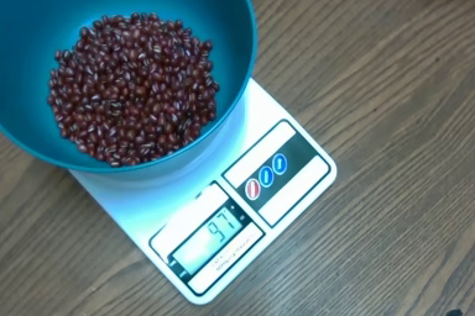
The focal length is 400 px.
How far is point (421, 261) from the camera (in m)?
0.314
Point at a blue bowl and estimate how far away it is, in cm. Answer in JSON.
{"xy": [32, 15], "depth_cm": 26.9}
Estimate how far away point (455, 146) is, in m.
0.335
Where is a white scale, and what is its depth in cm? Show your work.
Location: (203, 215)
Opposite edges: (135, 242), (279, 106)
Apparent span = sqrt((279 - 135)^2 + (242 - 106)^2) = 198 px
Actual span ≈ 15.2 cm
Depth = focal length * actual span / apparent span = 400 * 15.2 / 198 = 30.7 cm
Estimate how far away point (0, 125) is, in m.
0.218
